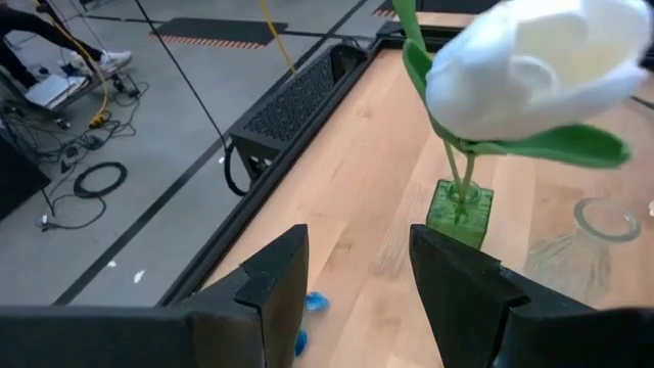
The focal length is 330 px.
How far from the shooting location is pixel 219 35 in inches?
121.30

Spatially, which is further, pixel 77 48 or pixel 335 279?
pixel 77 48

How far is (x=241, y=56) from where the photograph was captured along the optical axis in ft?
8.90

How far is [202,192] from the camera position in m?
1.74

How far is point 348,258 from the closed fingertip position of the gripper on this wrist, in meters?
0.25

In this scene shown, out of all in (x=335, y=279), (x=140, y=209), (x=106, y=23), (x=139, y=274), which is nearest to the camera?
(x=335, y=279)

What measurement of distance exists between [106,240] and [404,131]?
5.559ft

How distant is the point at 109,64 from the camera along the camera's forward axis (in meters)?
2.72

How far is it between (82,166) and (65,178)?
0.379 feet

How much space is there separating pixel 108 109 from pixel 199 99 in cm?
77.9

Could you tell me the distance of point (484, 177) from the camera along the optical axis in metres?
0.41

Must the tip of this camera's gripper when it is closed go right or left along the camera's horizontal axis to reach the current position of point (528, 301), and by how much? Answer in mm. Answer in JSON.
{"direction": "right", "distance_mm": 26}

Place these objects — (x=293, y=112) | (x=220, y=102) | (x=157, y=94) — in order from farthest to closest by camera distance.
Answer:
(x=157, y=94)
(x=220, y=102)
(x=293, y=112)

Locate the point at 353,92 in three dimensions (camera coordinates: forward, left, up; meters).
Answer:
(0.570, -0.040, 0.163)

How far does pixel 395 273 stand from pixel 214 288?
29.4 cm

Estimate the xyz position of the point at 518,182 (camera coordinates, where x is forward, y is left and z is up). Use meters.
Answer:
(0.393, -0.226, 0.006)

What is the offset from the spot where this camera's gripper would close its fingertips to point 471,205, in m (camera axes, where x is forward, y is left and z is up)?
(0.183, -0.115, 0.003)

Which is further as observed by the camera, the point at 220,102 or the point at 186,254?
the point at 220,102

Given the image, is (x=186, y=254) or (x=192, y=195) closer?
(x=186, y=254)

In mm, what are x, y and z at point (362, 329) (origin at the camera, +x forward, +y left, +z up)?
(303, -30, -131)

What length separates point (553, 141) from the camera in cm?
7.8

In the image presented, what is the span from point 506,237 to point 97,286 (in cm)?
167.1

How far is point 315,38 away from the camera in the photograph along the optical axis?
2721mm

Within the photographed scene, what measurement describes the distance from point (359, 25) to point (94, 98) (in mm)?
2265

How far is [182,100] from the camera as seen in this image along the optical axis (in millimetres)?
2430

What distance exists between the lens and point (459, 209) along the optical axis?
28.9 centimetres

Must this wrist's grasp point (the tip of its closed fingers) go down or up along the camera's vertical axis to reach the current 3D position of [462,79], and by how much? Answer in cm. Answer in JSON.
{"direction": "up", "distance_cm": 4.0}
